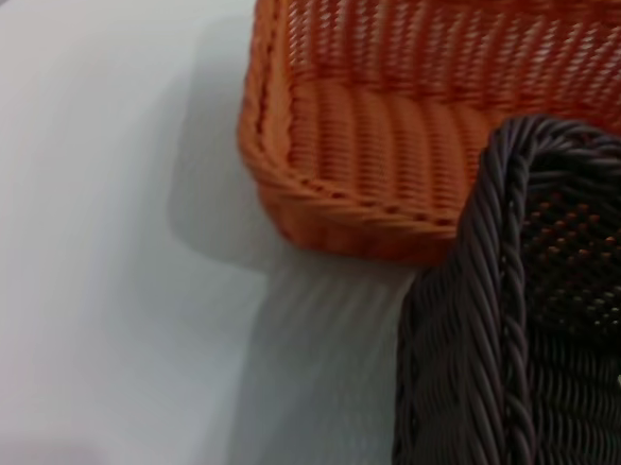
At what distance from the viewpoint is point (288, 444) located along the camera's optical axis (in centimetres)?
30.2

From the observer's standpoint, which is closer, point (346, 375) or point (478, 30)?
point (346, 375)

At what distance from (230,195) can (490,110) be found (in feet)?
0.625

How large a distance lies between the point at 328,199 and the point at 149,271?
111mm

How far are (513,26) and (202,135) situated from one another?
0.207 metres

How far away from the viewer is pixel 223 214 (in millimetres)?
368

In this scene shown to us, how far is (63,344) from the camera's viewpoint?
1.020ft

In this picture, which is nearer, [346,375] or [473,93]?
[346,375]

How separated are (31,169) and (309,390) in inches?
7.86

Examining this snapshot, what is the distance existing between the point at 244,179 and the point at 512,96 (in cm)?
19.2

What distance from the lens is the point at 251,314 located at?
13.23 inches

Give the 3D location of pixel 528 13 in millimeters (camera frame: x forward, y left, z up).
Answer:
(409, -135, 137)

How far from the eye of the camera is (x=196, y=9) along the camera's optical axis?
1.497 ft

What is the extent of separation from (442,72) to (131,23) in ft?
0.693

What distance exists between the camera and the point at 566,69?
0.429 meters

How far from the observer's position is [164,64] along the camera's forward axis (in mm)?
426

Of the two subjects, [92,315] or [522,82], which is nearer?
[92,315]

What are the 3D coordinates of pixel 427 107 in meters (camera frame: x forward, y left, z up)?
(0.433, -0.078, 0.083)

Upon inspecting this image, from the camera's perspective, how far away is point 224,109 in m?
0.413

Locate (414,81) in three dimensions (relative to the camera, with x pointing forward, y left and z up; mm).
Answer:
(436, -70, 102)

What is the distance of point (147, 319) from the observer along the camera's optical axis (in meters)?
0.325
